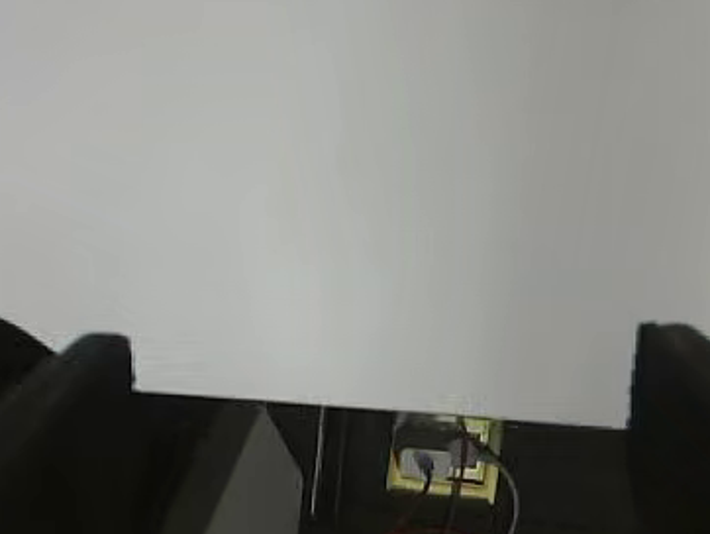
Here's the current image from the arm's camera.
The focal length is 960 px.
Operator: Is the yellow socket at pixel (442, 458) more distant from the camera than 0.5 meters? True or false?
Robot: true
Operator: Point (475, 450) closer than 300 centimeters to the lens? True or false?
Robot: true
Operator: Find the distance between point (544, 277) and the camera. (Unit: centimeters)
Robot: 32.1
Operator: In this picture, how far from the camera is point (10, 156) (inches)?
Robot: 12.8
